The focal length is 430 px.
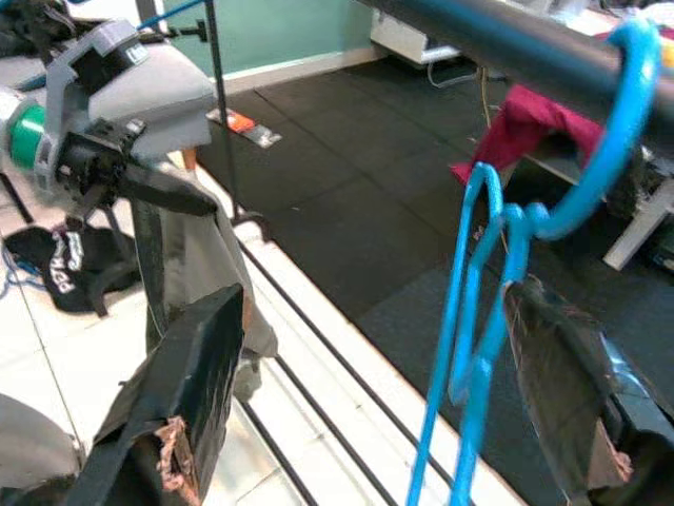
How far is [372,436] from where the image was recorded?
2.925 ft

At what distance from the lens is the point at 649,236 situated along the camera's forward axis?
4.115 ft

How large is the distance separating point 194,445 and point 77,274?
46.29 inches

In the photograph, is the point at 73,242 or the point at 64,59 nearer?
the point at 64,59

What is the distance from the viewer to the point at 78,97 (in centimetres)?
28.5

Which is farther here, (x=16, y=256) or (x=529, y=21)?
(x=16, y=256)

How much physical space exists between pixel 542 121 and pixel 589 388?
117.2 cm

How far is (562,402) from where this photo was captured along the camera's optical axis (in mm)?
77

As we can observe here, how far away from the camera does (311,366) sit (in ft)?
3.239

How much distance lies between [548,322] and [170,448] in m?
0.072

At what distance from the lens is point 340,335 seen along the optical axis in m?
1.047

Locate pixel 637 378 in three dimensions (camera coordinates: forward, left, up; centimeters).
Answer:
(7.0, -4.9, -2.1)

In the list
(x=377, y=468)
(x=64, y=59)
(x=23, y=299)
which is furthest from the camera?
(x=23, y=299)

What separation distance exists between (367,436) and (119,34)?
0.839 m

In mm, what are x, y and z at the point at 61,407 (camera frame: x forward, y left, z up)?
(889, 576, -329)

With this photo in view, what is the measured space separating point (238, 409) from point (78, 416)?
12.86 inches

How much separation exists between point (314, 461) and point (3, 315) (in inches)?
32.04

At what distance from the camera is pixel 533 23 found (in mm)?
111

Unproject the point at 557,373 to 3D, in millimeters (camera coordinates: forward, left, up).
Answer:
(79, -41, -23)

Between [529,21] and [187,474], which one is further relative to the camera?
[529,21]

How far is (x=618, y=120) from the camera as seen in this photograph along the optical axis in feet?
0.351

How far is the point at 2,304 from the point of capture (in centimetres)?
103.6

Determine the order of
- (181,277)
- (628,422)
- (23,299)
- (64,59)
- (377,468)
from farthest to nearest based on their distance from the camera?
(23,299)
(377,468)
(181,277)
(64,59)
(628,422)
